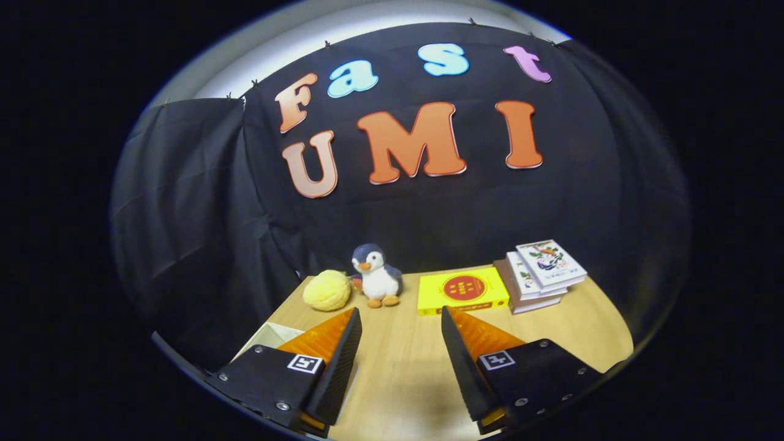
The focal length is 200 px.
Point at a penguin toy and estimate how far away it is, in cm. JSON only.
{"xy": [376, 275], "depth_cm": 58.2}
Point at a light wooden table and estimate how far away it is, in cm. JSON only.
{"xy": [397, 368], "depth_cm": 34.2}
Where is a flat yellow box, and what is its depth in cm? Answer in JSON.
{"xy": [463, 290], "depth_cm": 52.4}
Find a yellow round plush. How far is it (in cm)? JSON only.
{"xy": [328, 291], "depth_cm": 56.7}
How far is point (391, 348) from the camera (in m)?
0.408
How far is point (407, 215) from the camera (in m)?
0.784
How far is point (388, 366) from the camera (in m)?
0.350
